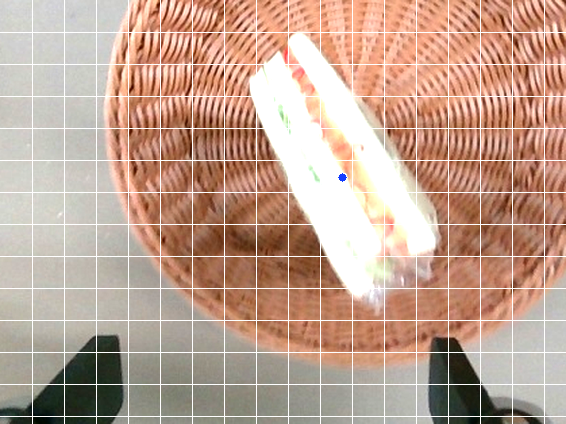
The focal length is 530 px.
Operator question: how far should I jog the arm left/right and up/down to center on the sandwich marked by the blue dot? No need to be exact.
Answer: 0.02 m right; 0.04 m up
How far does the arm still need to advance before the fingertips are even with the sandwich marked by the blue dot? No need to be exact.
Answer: 0.10 m
